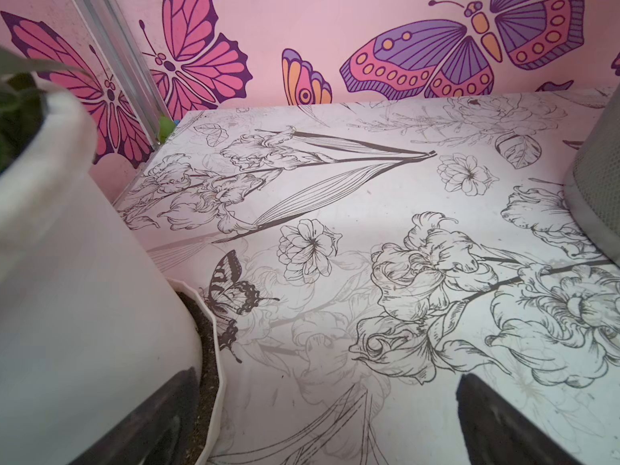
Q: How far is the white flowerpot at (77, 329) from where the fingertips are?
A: 81 mm
